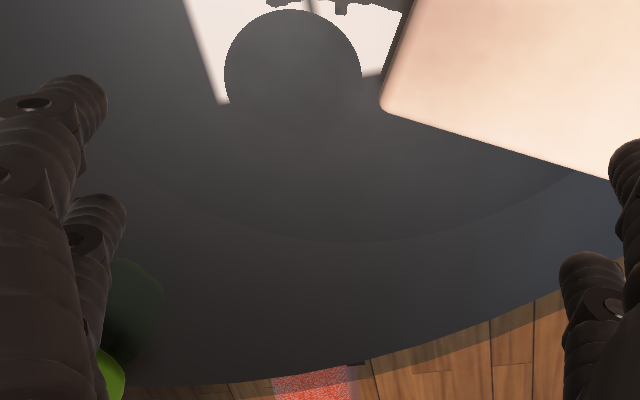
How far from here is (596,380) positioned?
0.197 feet

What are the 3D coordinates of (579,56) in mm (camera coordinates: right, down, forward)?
(155, -86, 286)

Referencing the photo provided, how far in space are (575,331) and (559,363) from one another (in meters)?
1.68

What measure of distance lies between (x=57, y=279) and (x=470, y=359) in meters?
1.67

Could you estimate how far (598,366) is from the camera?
63 mm

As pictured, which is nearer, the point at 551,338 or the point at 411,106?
the point at 411,106

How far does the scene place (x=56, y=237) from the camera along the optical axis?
2.82 inches

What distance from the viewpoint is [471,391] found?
1646 millimetres

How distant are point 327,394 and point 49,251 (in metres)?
1.03

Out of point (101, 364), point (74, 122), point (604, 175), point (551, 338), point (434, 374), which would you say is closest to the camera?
point (74, 122)

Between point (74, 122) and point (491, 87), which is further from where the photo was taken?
point (491, 87)

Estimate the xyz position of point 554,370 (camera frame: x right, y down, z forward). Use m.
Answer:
(0.770, 0.560, 1.569)

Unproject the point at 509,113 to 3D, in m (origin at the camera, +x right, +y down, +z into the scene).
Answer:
(0.122, -0.056, 0.307)

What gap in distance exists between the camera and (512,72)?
0.961 ft

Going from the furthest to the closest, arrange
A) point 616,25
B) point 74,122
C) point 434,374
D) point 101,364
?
point 434,374 > point 101,364 > point 616,25 > point 74,122

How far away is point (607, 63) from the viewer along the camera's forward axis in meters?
0.29

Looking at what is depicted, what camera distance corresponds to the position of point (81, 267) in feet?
0.38

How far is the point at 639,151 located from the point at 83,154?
0.13 metres

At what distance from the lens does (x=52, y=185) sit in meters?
0.09

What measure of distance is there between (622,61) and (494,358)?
145.5 centimetres

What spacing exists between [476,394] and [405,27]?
1642 millimetres

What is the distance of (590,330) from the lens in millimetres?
113

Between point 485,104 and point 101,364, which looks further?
point 101,364
